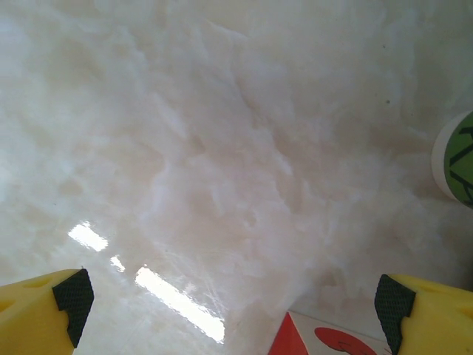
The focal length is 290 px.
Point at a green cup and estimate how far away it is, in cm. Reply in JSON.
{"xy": [452, 151], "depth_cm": 16.1}
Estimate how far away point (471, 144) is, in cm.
14.8
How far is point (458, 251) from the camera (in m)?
0.193
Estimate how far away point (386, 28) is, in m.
0.169
